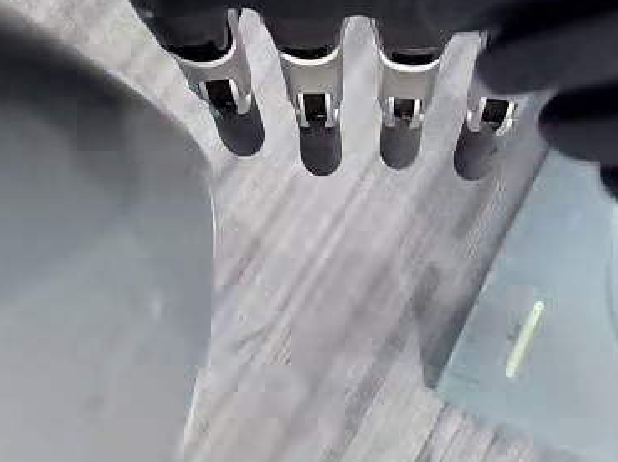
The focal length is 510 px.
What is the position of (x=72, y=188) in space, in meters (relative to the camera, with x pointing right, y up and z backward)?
(-0.045, 0.008, -0.111)

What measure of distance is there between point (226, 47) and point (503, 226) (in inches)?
24.68

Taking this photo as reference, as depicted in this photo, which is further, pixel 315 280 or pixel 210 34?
pixel 315 280

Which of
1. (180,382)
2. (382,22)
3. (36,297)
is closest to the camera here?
(382,22)

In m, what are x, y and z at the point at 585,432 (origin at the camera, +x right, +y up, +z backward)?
(0.225, -0.167, -0.373)

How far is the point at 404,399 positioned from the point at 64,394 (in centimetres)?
59.2

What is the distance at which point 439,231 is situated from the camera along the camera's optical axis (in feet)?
2.165

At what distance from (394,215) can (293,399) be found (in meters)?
0.261

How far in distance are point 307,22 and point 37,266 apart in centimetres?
6.9

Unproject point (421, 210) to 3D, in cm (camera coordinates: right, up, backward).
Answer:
(14.8, 2.8, -65.4)

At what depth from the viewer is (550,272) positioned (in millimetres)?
508

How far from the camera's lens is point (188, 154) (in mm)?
149

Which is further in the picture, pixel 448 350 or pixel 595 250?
pixel 448 350

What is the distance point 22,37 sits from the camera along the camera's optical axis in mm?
106

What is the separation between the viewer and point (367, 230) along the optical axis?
0.639 m

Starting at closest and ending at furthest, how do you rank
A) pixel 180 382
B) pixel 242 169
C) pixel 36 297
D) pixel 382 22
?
pixel 382 22 → pixel 36 297 → pixel 180 382 → pixel 242 169

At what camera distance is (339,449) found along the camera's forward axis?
0.634 metres

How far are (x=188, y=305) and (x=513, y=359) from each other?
0.439 m

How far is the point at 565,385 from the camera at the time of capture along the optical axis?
41.3 centimetres

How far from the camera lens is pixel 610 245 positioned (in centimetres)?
44.4

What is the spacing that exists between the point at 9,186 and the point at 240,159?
1.694ft

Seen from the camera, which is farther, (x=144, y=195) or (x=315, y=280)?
(x=315, y=280)

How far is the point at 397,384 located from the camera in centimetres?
64.9
